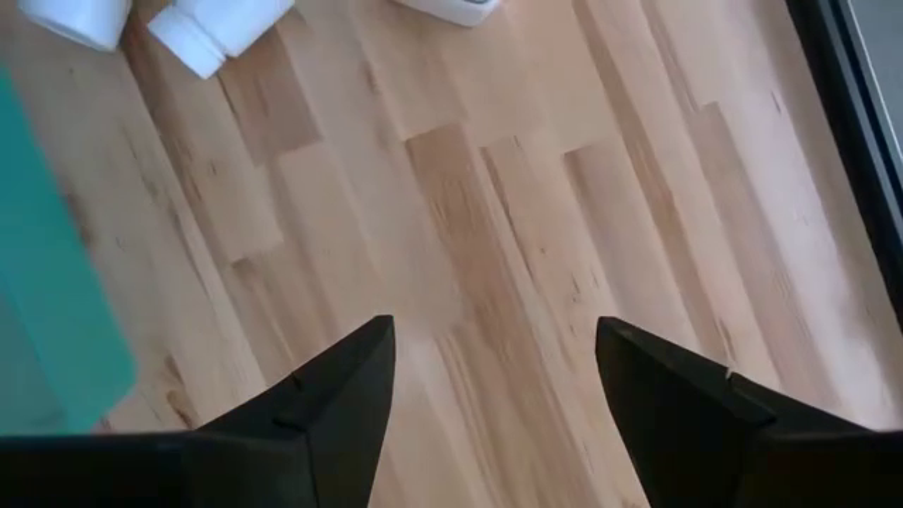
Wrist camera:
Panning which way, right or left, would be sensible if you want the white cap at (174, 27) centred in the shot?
Left.
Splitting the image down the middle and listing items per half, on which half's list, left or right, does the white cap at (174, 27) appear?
Left.
